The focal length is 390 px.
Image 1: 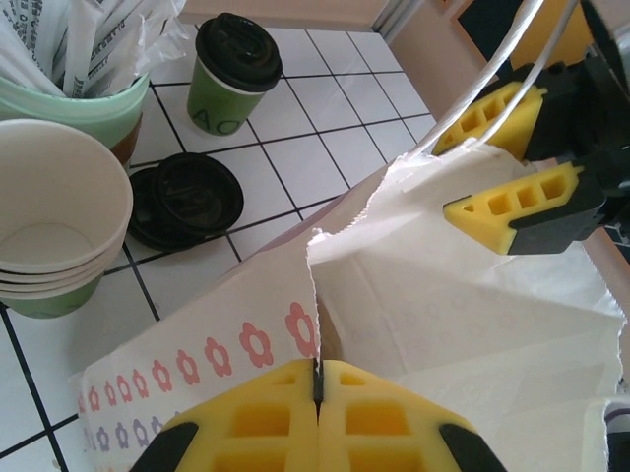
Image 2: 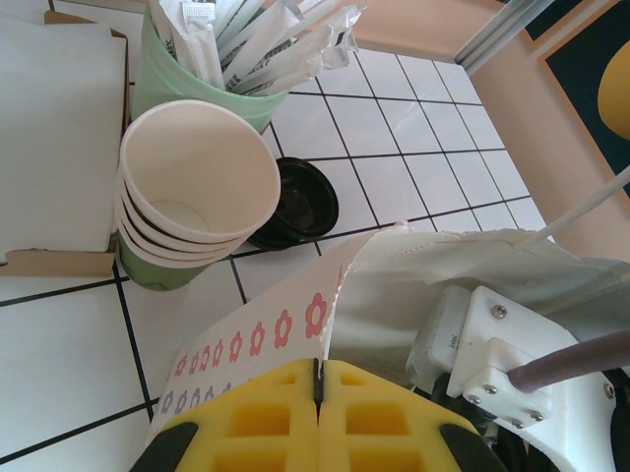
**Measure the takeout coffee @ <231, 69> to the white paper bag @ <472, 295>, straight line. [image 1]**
Straight line: 28.8 cm.

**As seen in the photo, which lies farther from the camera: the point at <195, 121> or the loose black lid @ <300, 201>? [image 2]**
The loose black lid @ <300, 201> is the more distant one.

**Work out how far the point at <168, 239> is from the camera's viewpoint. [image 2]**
The point at <168, 239> sits about 20.9 cm away.

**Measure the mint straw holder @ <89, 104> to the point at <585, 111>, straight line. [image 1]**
Best guess: 27.8 cm.

